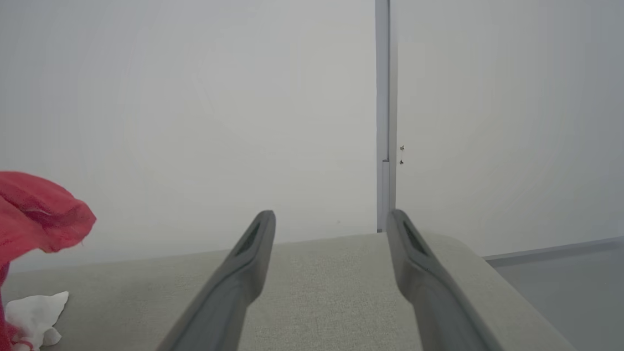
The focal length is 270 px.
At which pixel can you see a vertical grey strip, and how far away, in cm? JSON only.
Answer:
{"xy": [382, 99], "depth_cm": 62.1}

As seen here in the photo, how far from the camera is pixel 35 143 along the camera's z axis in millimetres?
574

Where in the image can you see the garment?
(16,216)

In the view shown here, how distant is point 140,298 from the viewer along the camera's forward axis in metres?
0.408

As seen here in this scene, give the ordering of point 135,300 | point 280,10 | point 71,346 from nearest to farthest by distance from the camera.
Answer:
point 71,346 → point 135,300 → point 280,10

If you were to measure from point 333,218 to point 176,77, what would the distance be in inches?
18.63

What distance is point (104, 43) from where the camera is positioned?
534 millimetres

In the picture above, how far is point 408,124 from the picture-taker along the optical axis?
27.40 inches

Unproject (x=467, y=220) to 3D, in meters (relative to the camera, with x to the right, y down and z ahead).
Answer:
(0.472, 0.138, 0.814)

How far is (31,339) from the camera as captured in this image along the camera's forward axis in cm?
32.9

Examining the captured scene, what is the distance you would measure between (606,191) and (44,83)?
156.1 centimetres

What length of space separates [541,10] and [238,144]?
0.832 metres

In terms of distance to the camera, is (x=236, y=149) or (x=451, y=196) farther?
(x=451, y=196)

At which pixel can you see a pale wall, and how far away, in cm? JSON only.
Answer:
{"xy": [192, 83], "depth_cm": 57.0}

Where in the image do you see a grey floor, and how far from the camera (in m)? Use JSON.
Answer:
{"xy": [580, 282], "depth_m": 0.772}

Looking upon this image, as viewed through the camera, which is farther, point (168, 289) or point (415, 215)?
point (415, 215)

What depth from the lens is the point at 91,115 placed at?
0.569m

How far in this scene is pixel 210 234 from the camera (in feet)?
2.216

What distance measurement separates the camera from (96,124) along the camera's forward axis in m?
0.575

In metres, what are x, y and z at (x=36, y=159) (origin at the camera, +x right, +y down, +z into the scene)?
(-0.585, -0.035, 0.584)

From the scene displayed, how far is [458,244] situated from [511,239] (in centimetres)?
52.6
